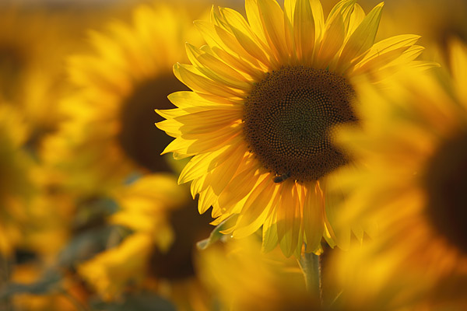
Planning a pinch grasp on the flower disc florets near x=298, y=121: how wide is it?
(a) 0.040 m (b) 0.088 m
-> b
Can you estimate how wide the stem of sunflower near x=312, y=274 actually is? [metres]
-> 0.013 m
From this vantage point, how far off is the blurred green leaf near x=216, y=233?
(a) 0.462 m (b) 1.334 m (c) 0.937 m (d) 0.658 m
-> d
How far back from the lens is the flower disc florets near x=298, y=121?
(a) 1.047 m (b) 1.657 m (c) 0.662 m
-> c
